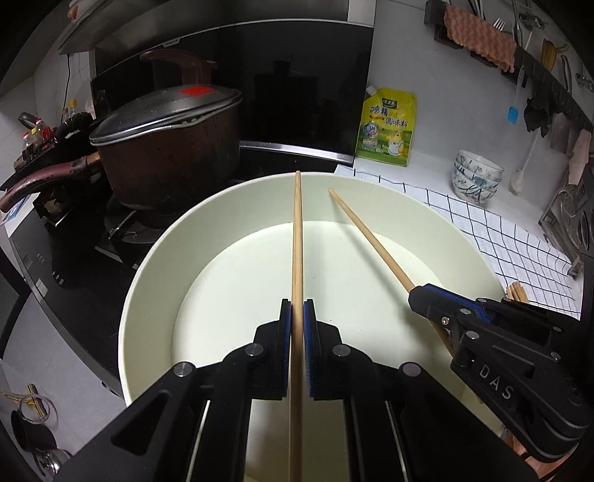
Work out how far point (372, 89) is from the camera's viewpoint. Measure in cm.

About 37.7cm.

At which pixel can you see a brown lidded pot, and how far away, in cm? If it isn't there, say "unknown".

(166, 148), 16.4cm

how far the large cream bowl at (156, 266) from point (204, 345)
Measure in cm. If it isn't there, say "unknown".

About 6.9cm.

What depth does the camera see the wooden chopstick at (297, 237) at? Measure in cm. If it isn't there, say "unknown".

About 16.0cm.

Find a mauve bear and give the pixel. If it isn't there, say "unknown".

unknown

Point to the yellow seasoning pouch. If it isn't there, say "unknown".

(387, 126)

